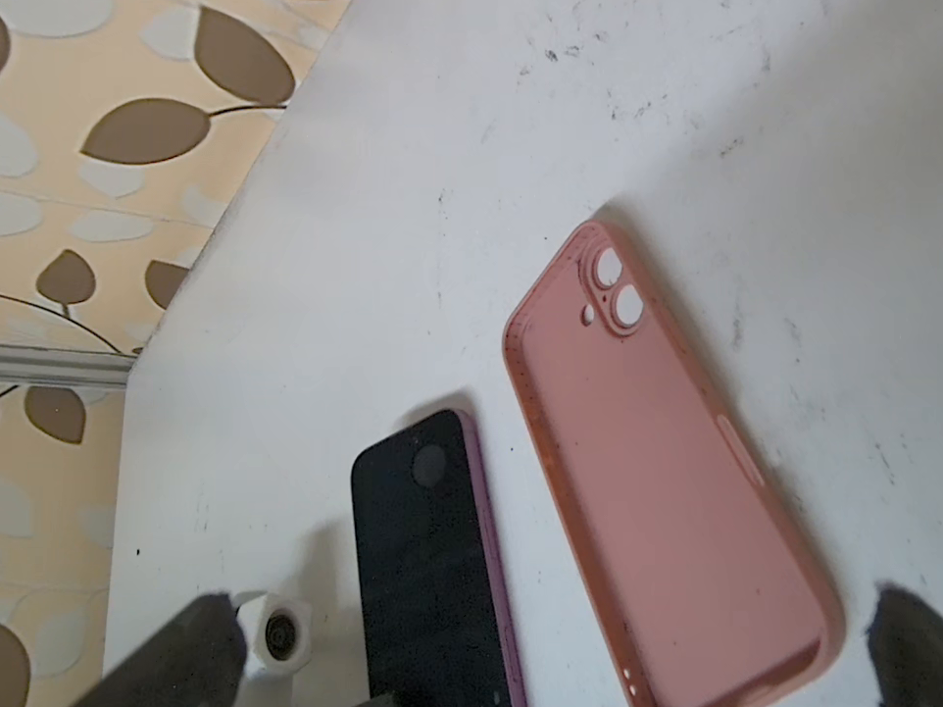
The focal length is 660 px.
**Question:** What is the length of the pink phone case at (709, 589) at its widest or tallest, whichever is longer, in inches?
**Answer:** 6.1 inches

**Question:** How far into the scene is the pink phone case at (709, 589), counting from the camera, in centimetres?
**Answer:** 19.4 centimetres

